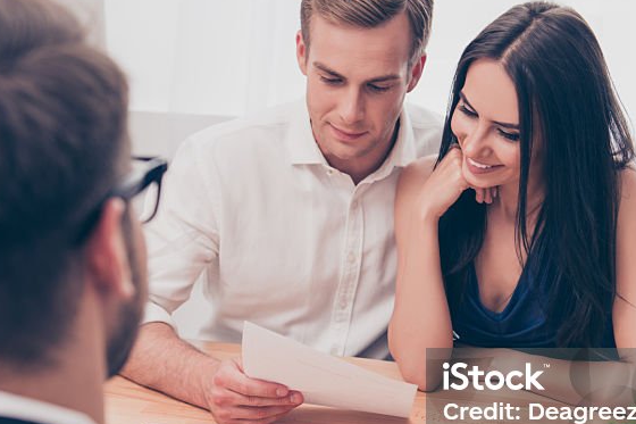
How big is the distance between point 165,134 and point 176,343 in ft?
5.23

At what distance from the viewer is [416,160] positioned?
6.26ft

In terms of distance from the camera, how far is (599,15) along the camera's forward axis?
260cm

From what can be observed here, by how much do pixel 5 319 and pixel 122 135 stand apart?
0.46ft

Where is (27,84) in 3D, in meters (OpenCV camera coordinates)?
(-0.17, -0.07, 0.60)

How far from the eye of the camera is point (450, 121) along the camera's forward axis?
1756 mm

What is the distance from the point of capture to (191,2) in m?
2.88

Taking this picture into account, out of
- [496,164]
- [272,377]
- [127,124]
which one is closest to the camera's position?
[127,124]

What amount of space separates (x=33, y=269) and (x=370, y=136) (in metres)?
1.20

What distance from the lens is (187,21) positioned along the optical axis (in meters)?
2.90

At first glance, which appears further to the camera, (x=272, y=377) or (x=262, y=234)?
(x=262, y=234)

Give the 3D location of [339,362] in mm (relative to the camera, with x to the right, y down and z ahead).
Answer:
(26, 187, 1278)

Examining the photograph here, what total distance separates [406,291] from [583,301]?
29cm

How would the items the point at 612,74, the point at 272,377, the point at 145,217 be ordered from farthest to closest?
1. the point at 612,74
2. the point at 272,377
3. the point at 145,217

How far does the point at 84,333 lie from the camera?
677 mm

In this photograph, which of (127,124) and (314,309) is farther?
(314,309)

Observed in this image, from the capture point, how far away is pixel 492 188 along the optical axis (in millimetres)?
1786

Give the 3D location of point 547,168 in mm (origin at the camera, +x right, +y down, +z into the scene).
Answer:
(373, -70, 1680)

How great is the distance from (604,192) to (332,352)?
562 mm

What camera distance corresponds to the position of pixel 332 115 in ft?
5.80

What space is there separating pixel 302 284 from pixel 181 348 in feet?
1.35

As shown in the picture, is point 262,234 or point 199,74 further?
point 199,74

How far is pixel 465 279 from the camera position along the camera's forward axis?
1795 millimetres
